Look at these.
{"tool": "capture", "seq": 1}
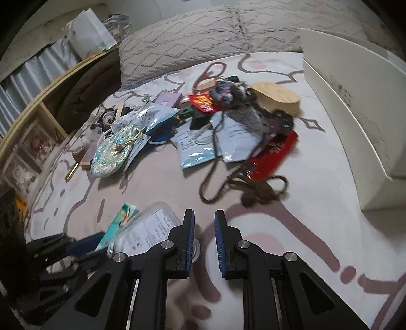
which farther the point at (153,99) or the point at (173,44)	the point at (173,44)
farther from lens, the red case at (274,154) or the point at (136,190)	the point at (136,190)
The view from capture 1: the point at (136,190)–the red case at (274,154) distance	0.159 m
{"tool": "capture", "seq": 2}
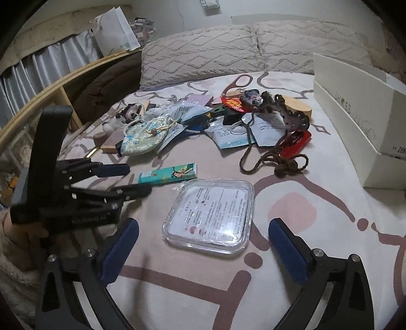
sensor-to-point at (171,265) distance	0.109 m
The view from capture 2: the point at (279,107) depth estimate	0.178 m
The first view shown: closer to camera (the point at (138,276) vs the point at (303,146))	the point at (138,276)
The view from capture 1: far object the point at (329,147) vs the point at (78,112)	the point at (78,112)
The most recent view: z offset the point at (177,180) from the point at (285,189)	0.046 m
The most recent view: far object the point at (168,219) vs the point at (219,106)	the point at (219,106)
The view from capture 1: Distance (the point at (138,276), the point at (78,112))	0.751 m
